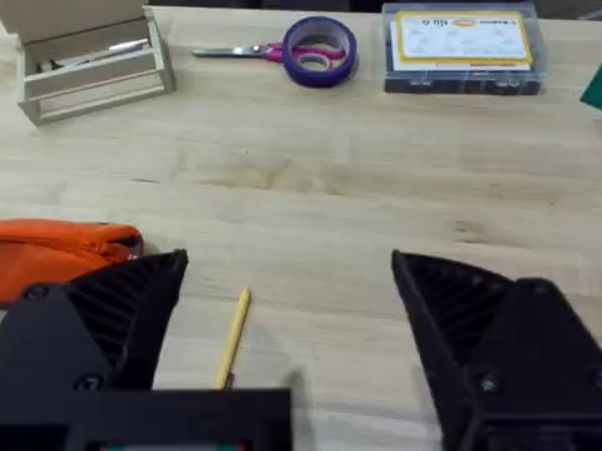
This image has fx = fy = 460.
The distance from the camera to pixel (252, 355) is 44 centimeters.
The distance of pixel (447, 93) from pixel (359, 430) is about 41 centimeters.
In the real scene, pixel (256, 295) and pixel (156, 152) are separated by 23 centimeters, point to point.
